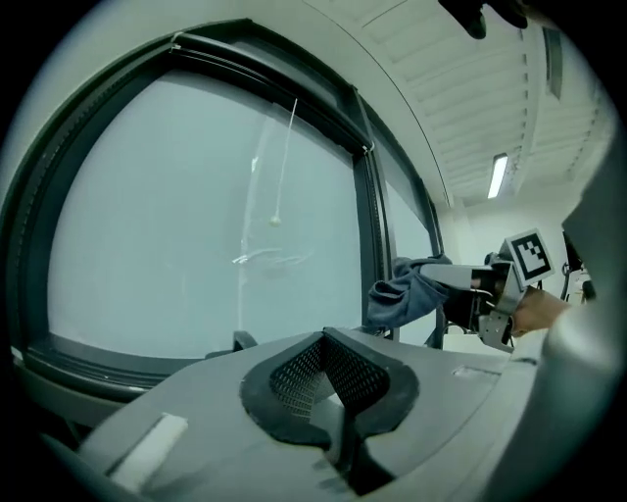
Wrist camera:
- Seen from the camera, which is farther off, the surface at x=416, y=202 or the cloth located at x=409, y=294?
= surface at x=416, y=202
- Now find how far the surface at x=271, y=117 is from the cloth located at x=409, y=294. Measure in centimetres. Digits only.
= 59.7
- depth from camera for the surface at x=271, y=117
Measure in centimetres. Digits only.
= 36.8
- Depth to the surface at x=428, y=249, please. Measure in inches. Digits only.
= 53.4
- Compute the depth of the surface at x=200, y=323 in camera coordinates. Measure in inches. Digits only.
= 8.1
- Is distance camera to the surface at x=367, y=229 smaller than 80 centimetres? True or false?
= True.
